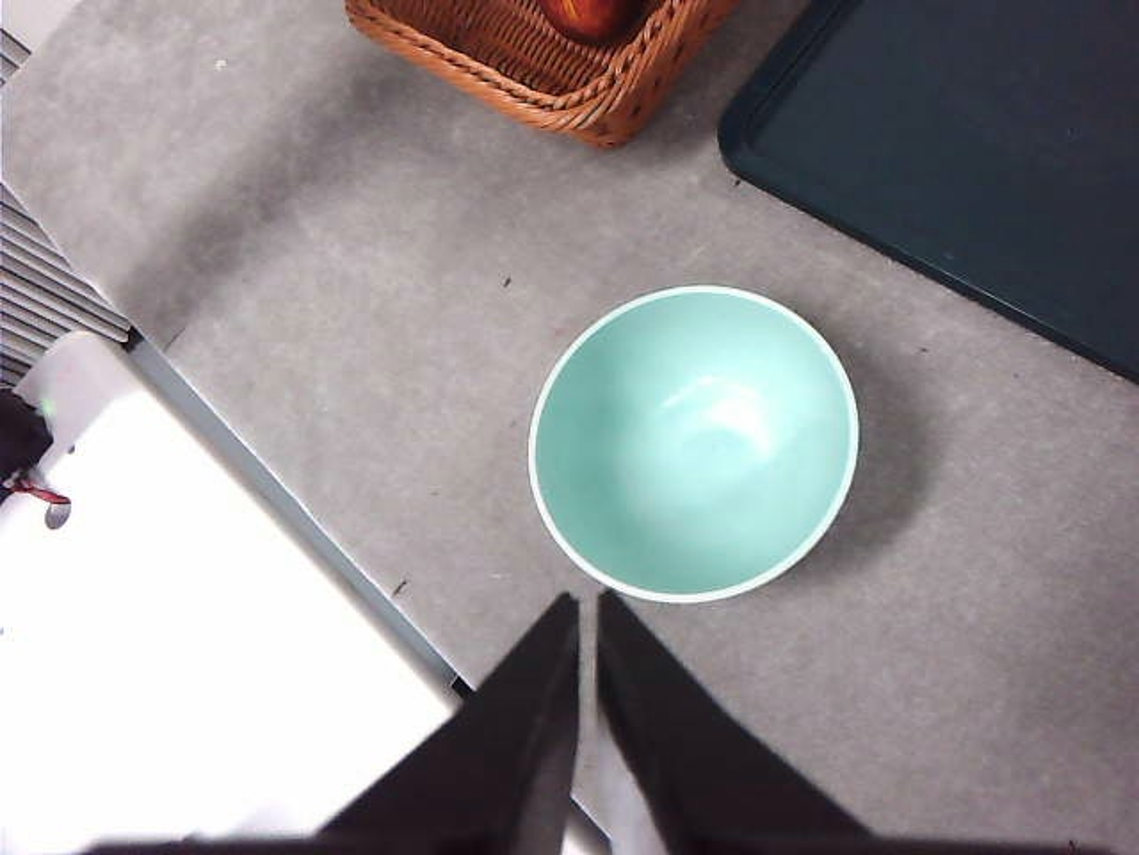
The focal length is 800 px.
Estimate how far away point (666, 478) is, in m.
0.339
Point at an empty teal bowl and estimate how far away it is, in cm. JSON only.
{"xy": [694, 444], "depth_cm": 34.1}
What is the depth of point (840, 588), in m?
0.308
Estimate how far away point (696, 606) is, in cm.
32.6
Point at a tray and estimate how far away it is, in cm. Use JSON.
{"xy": [979, 145], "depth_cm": 34.0}
